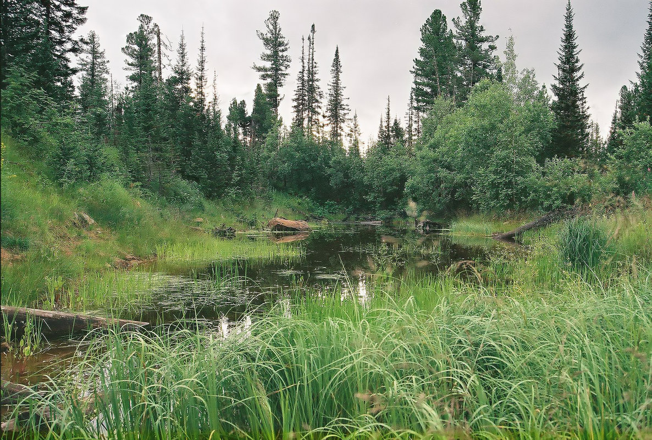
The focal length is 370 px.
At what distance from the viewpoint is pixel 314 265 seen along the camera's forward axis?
10.8 m

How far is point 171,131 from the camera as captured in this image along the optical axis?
2459 centimetres

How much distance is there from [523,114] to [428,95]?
21.7 m

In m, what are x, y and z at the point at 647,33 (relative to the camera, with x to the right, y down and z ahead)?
(30.30, -17.57, 35.25)

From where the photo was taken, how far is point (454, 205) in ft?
98.8

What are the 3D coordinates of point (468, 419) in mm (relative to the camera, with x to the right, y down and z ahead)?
(834, 1170, 2186)

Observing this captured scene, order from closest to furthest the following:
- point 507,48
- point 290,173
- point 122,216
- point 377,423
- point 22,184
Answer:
point 377,423 → point 22,184 → point 122,216 → point 507,48 → point 290,173

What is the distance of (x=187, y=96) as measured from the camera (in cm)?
3219

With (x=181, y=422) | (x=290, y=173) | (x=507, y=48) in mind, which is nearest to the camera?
(x=181, y=422)

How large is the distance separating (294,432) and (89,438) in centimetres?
120

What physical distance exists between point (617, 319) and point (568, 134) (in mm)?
32954

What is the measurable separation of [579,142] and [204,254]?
31764mm

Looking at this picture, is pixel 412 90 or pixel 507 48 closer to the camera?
pixel 507 48

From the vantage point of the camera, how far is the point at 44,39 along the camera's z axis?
1156 centimetres

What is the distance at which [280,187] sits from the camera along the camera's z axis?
124 feet

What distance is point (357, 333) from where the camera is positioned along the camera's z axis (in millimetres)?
2822

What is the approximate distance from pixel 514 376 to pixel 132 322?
4363 millimetres

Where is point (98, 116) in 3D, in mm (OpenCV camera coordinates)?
(-14738, -6736, 24234)

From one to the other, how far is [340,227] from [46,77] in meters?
19.4

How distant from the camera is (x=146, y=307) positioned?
20.6 feet

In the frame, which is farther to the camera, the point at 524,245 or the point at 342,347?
the point at 524,245

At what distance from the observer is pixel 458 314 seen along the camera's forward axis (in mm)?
3371

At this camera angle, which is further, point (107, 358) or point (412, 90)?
point (412, 90)
